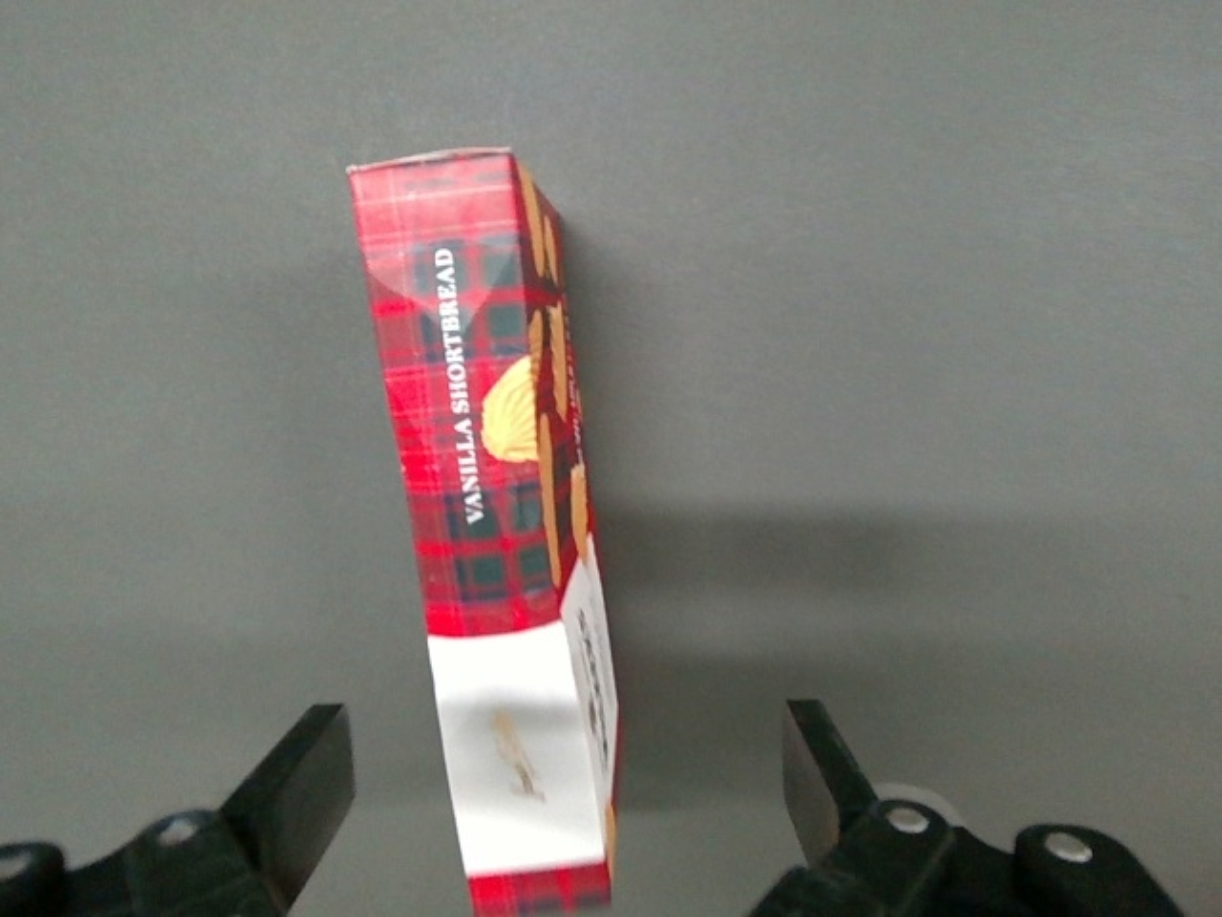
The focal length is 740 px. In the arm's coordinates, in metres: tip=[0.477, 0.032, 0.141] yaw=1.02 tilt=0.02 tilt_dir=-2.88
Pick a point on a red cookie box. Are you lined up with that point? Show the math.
Red cookie box: at (480, 480)
Where the gripper would land: (575, 624)
Error right in the image: about -0.022 m
Error up in the image: about 0.045 m
Image right, in the arm's axes = (cos(yaw), sin(yaw)) = (cos(1.02), sin(1.02)) = (0.523, 0.852)
Image up, in the arm's axes = (-sin(yaw), cos(yaw)) = (-0.852, 0.523)
Move = error right * image right + error up * image up = -0.022 * (0.523, 0.852) + 0.045 * (-0.852, 0.523) = (-0.050, 0.005) m
New position = tip + move = (0.477, 0.032) + (-0.050, 0.005) = (0.427, 0.037) m
Length of the move = sqrt((-0.050)^2 + 0.005^2) = 0.050 m
Lined up (within 0.02 m)? 0.050 >= 0.02, so no
